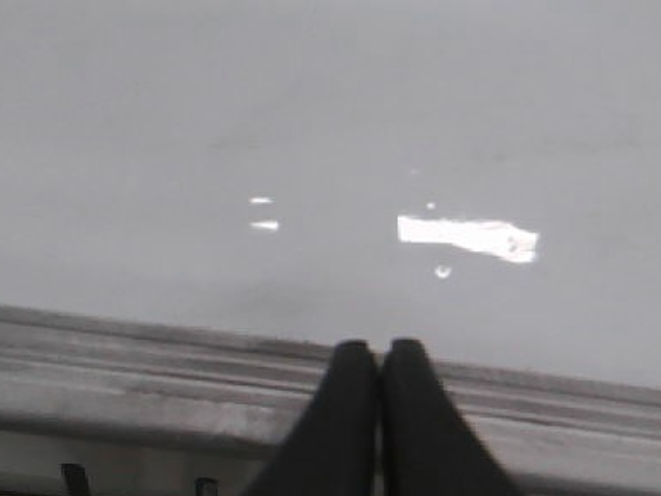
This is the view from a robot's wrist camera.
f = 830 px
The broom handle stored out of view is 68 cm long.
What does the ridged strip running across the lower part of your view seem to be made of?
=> It seems to be made of metal.
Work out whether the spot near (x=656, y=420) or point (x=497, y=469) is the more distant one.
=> The spot near (x=656, y=420).
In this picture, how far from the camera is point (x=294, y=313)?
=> About 15.9 centimetres.
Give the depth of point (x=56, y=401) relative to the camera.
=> About 15.2 centimetres.
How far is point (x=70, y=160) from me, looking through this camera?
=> About 15.9 centimetres.
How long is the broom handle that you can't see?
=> The broom handle is 68 cm long.
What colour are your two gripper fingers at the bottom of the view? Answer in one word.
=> Black
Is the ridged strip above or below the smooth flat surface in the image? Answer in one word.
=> Below
